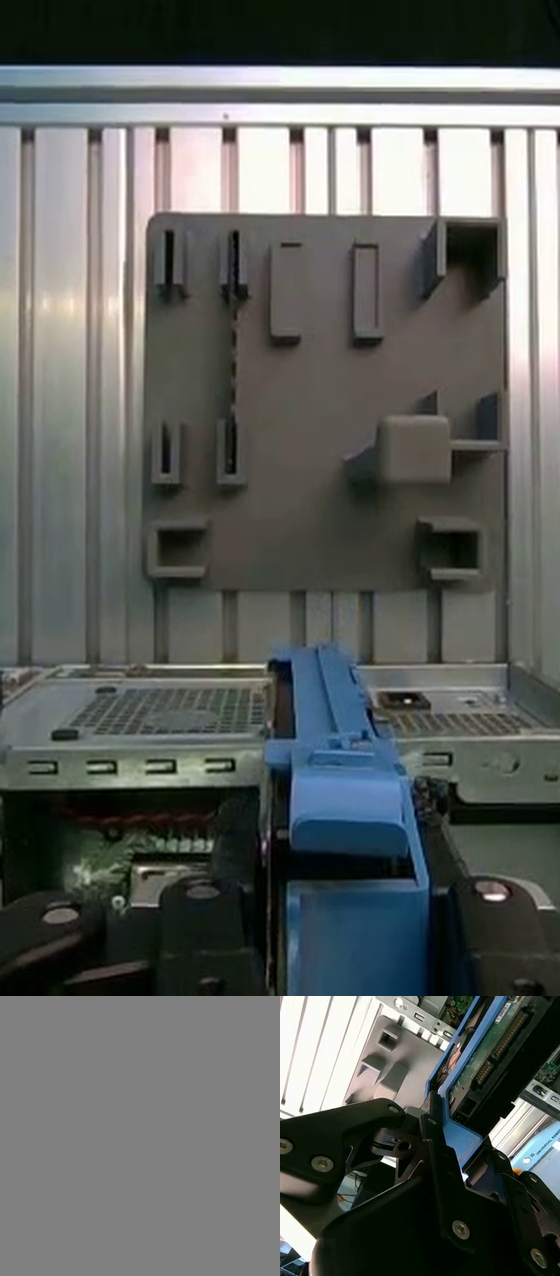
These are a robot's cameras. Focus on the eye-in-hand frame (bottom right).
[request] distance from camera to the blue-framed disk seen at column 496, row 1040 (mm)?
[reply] About 122mm.
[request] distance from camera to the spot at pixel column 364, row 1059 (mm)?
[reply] About 427mm.
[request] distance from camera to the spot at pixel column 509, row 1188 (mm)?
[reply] About 97mm.
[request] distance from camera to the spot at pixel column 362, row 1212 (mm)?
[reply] About 67mm.
